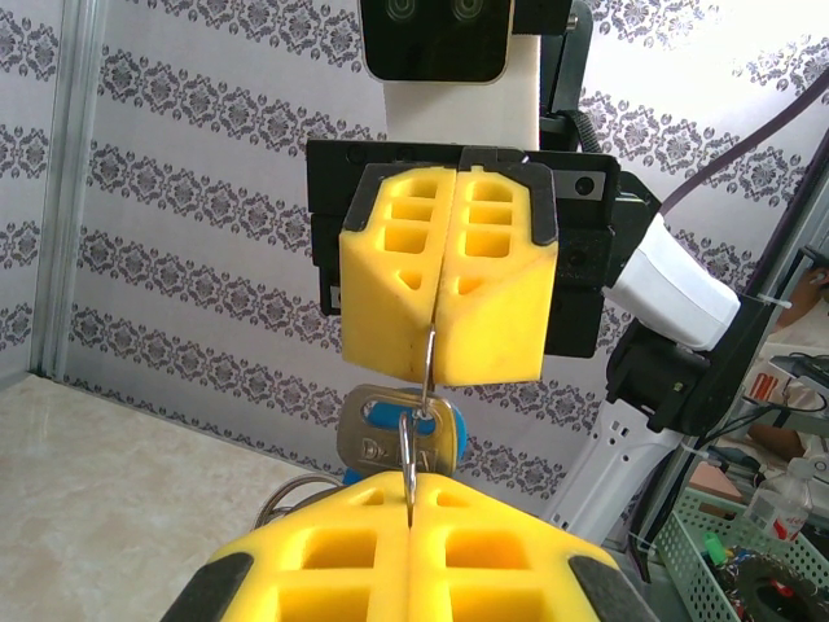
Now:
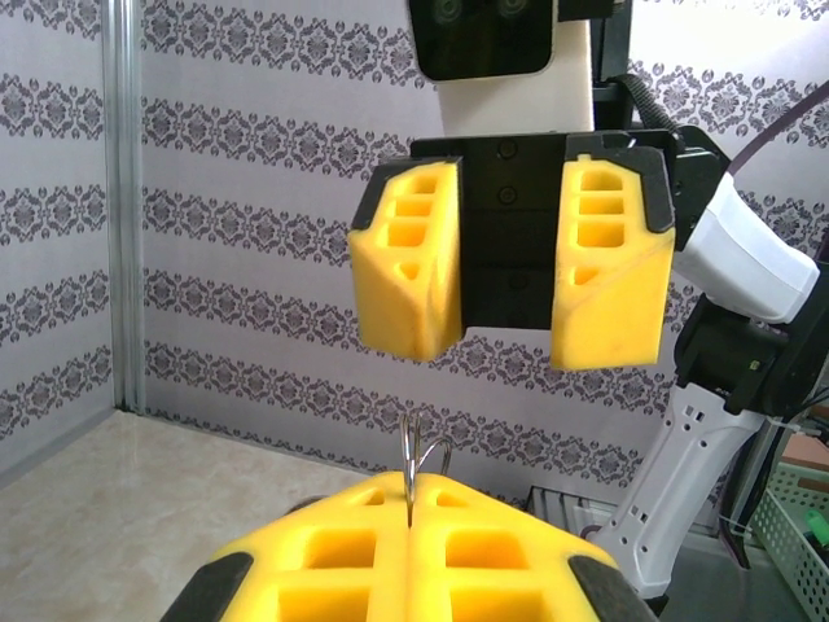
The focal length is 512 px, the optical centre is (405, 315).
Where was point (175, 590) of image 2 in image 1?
[79, 569]
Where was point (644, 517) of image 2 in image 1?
[565, 526]
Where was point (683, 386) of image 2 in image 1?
[612, 402]
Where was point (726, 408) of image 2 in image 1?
[648, 426]
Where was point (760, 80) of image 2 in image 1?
[711, 131]
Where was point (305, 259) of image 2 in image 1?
[258, 240]
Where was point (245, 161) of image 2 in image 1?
[208, 130]
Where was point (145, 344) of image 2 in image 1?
[73, 307]
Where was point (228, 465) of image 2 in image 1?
[151, 443]
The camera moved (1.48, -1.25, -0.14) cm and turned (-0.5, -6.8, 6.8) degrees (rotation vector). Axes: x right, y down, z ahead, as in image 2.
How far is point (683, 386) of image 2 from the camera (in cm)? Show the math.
In image 1: (612, 402)
Lens distortion: small
Corrected for the turn = (612, 402) rotated by (0.5, 6.8, -6.8) degrees = (696, 372)
Parallax in y = 372 - 386 = -14 px
Pixels from centre = 372 - 315 = 57 px
Depth = (focal length · move down - pixels from centre · move ahead) / parallax = (512 · (-1.25) - 57 · (-0.14)) / (-14) = (-640 - (-7.98)) / (-14) = -632.02 / (-14) = 45.1 cm
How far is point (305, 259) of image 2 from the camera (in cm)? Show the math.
In image 1: (258, 240)
Lens distortion: small
Corrected for the turn = (258, 240) rotated by (0.5, 6.8, -6.8) degrees = (314, 251)
Parallax in x = 314 - 305 = 9 px, too small to triangulate
Depth ≈ 79.6 cm
